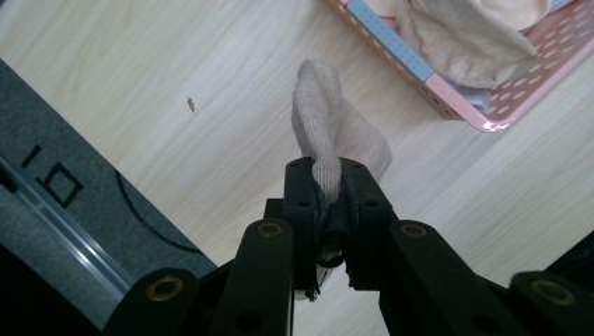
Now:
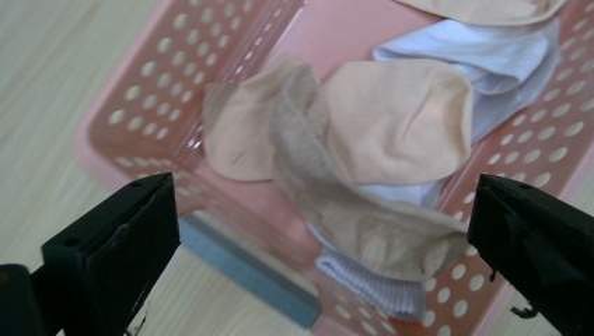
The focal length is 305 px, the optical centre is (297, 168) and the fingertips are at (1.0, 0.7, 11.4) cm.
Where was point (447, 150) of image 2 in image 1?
[531, 7]
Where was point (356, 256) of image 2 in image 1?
[445, 72]
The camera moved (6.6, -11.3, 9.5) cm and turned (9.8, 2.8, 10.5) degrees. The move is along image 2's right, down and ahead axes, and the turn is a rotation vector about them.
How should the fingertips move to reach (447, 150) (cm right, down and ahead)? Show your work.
In image 1: (531, 7)
Lens distortion: small
Without the rotation = (531, 7) rotated by (-9.8, -2.8, -10.5) degrees = (467, 39)
Shift in y = 39 − 150 = -111 px
Pixels from centre = 39 − 168 = -129 px
Depth = (focal length × move down − pixels from centre × move ahead) / shift = (305 × (-11.3) − (-129) × 9.5) / (-111) = (-3446.5 − (-1225.5)) / (-111) = -2221 / (-111) = 20.0 cm
Right of the camera = (x − centre x) × depth / focal length = (447 − 297) × 20.0 / 305 = 9.8 cm
Down from the camera = (y − centre y) × depth / focal length = (150 − 168) × 20.0 / 305 = -1.2 cm
From the fingertips = (right, down, depth) − fingertips = (9.8, -1.2, 20.0) − (1.0, 0.7, 11.4) = (8.8, -1.9, 8.6) cm
Between the fingers? no
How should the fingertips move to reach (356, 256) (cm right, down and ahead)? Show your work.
In image 1: (445, 72)
Lens distortion: small
Without the rotation = (445, 72) rotated by (-9.8, -2.8, -10.5) degrees = (407, 106)
Shift in y = 106 − 256 = -150 px
Pixels from centre = 106 − 168 = -62 px
Depth = (focal length × move down − pixels from centre × move ahead) / shift = (305 × (-11.3) − (-62) × 9.5) / (-150) = (-3446.5 − (-589)) / (-150) = -2857.5 / (-150) = 19.1 cm
Right of the camera = (x − centre x) × depth / focal length = (356 − 297) × 19.1 / 305 = 3.7 cm
Down from the camera = (y − centre y) × depth / focal length = (256 − 168) × 19.1 / 305 = 5.5 cm
From the fingertips = (right, down, depth) − fingertips = (3.7, 5.5, 19.1) − (1.0, 0.7, 11.4) = (2.7, 4.8, 7.7) cm
Between the fingers? no
